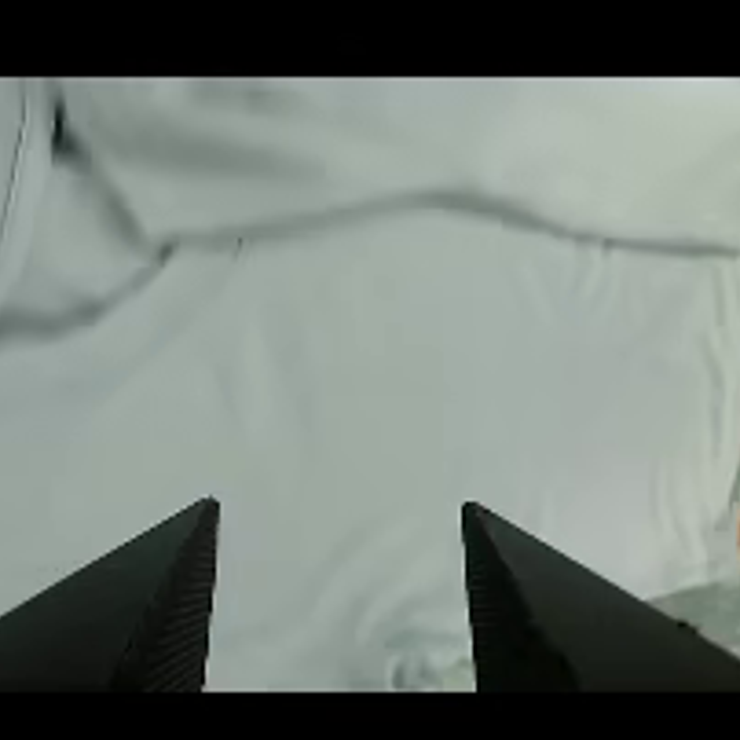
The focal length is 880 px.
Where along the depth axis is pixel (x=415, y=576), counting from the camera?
I'd say 44.6 centimetres.
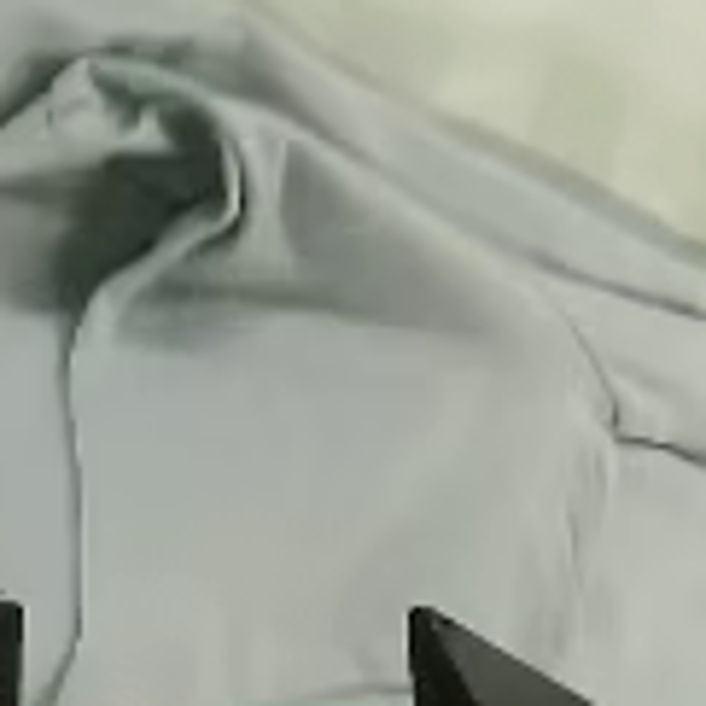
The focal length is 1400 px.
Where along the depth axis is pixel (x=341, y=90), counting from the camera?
I'd say 35.8 centimetres.
